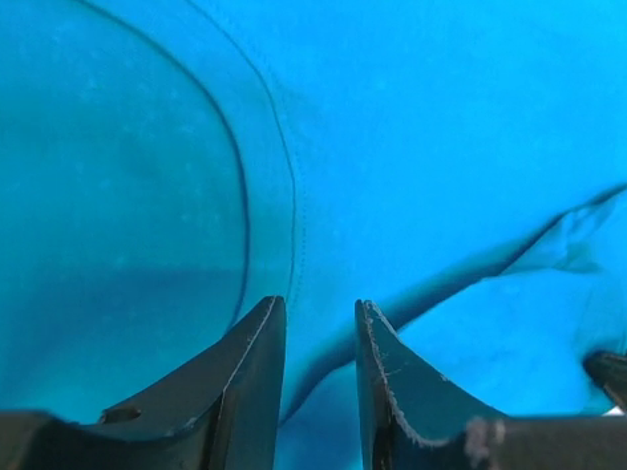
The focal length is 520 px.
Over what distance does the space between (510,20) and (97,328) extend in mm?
185

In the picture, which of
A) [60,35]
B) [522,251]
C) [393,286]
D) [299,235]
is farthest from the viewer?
[522,251]

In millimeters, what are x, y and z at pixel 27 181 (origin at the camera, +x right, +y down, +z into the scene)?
(-73, -14, 137)

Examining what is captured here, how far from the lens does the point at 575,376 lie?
0.233 m

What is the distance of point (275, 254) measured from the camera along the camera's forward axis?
177 mm

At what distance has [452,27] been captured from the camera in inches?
7.28

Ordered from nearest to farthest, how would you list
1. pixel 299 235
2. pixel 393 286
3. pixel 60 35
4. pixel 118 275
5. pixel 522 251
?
pixel 60 35
pixel 118 275
pixel 299 235
pixel 393 286
pixel 522 251

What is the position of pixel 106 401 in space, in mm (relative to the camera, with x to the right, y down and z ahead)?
(-64, 51, 165)

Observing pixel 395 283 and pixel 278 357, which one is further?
pixel 395 283

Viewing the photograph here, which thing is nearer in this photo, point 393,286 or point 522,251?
point 393,286

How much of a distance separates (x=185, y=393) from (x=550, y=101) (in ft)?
0.667

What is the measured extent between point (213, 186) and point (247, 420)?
0.086 metres

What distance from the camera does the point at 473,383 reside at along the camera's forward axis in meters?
0.203

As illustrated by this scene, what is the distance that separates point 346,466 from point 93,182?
136mm

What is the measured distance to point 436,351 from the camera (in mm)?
199

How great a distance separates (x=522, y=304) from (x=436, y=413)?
0.539ft

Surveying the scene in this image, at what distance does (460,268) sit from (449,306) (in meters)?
0.022

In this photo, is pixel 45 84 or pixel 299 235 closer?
pixel 45 84

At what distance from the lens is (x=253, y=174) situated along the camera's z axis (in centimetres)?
16.5

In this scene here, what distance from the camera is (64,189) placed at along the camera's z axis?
141 mm

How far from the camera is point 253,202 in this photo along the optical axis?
0.550 ft

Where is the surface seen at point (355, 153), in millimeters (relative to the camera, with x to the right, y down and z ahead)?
(15, -29, 181)

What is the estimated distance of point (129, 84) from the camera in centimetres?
14.2
